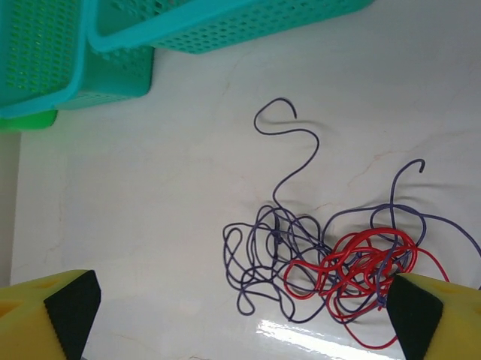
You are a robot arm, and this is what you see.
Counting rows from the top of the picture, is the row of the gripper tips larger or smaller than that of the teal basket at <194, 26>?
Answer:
The row number is larger for the gripper tips.
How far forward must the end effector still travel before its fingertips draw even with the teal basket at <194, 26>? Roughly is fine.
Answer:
6 inches from the fingertips.
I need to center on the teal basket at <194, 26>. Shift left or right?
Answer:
I'm going with left.
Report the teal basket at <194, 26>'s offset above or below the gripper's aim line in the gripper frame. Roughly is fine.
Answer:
Shift 3 inches up.
